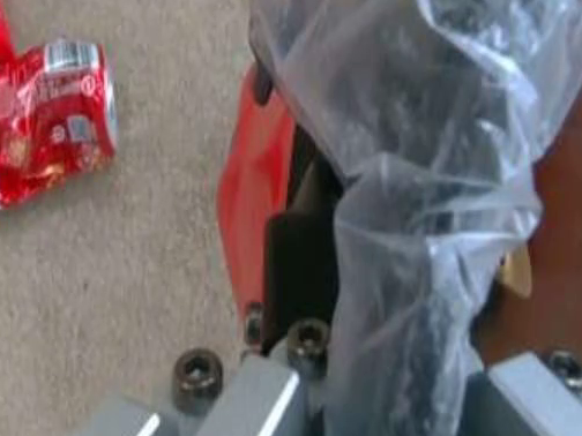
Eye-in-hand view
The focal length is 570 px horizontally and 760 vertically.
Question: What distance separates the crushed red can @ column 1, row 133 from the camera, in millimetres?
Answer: 341 millimetres

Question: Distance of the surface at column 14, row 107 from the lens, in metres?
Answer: 0.344 metres

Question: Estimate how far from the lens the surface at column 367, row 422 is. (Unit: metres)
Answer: 0.084 metres

